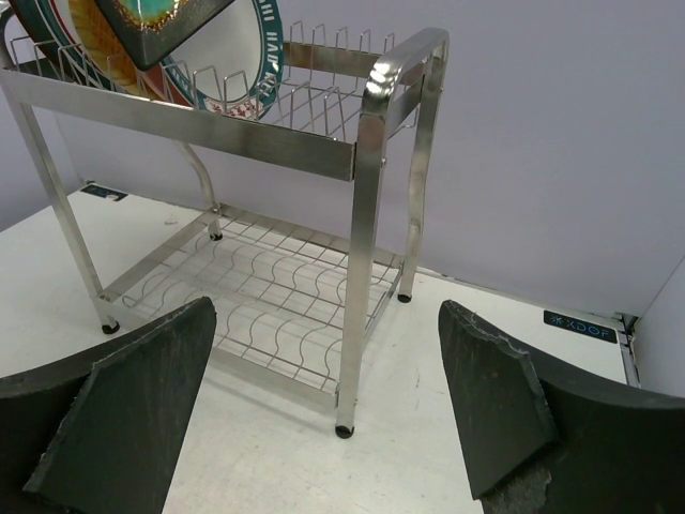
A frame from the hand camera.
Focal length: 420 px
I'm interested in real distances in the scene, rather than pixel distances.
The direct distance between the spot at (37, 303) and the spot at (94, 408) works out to 73 cm.
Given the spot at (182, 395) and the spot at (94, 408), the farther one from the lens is the spot at (182, 395).
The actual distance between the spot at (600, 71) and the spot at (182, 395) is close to 61 cm.
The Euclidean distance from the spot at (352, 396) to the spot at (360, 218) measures 23 cm.
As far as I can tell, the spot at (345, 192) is 75 cm from the camera.
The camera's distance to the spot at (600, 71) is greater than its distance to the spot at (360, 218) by 19 cm.
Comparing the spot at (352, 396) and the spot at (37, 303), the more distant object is the spot at (37, 303).
